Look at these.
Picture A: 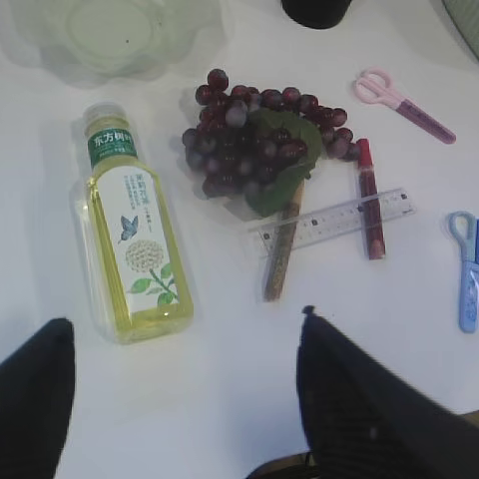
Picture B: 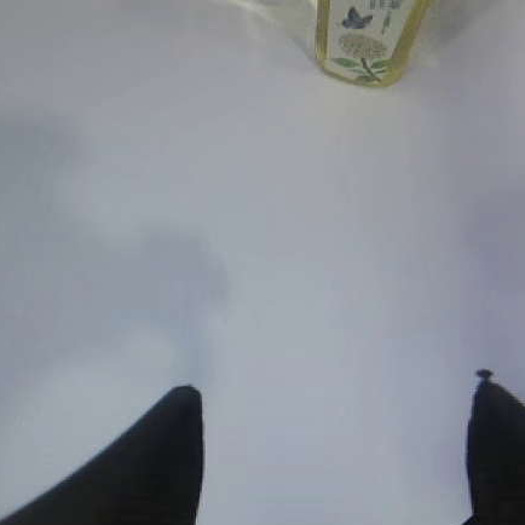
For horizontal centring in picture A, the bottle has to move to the right.
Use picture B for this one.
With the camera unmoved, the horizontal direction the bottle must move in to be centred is left.
